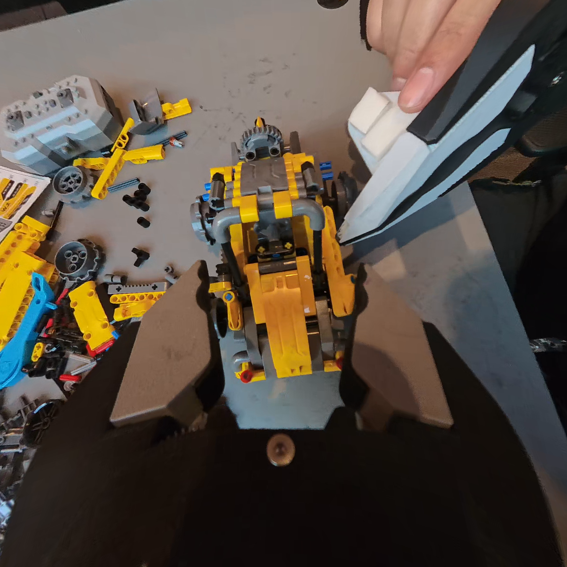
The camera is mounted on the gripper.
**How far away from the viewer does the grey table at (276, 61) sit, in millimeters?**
about 248 millimeters

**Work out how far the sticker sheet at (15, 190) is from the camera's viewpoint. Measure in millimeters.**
about 240 millimeters

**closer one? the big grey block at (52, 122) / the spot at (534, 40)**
the spot at (534, 40)

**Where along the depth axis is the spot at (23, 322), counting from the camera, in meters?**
about 0.202 meters

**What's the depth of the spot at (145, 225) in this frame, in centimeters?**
about 21.8 centimeters

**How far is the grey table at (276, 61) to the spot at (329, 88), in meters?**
about 0.067 meters

